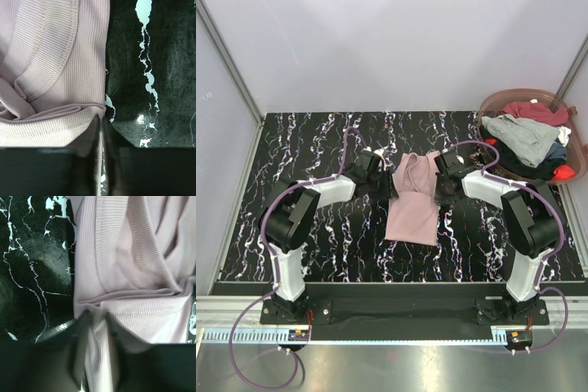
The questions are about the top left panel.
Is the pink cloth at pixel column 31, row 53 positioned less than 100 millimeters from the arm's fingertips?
Yes.
